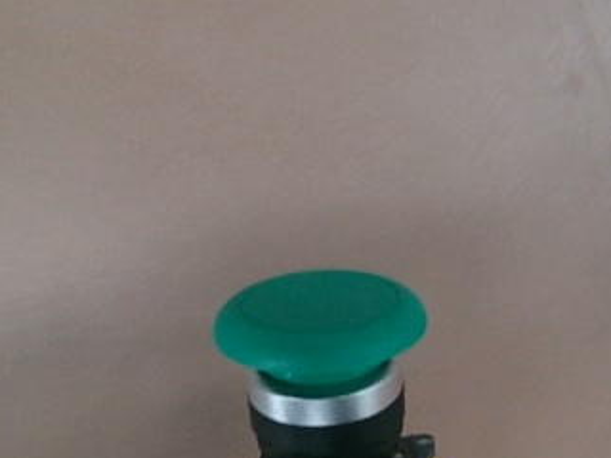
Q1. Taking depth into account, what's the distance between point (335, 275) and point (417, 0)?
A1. 19.0 centimetres.

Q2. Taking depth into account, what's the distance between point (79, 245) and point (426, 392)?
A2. 16.8 centimetres.

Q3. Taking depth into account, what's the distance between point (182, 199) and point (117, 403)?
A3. 10.0 centimetres.

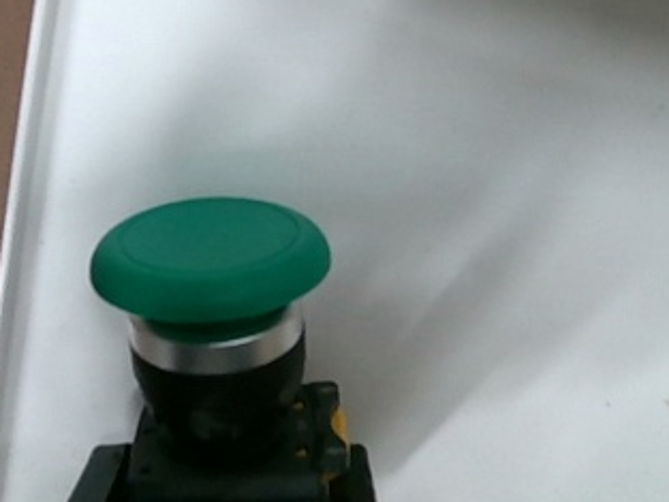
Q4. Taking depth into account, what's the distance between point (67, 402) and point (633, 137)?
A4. 11.9 centimetres.

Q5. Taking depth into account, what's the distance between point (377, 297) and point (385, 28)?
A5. 5.4 centimetres.

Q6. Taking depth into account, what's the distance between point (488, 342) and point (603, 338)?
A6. 2.4 centimetres.

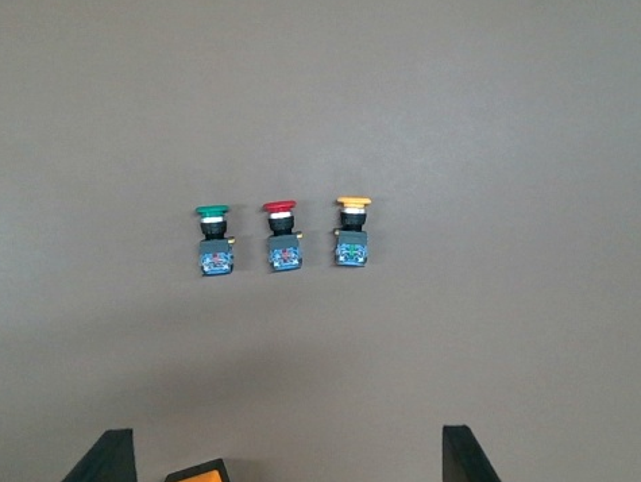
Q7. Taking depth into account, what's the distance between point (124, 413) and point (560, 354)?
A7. 52.8 centimetres.

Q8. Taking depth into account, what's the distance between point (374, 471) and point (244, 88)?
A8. 48.2 centimetres.

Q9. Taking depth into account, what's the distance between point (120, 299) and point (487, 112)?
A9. 48.4 centimetres.

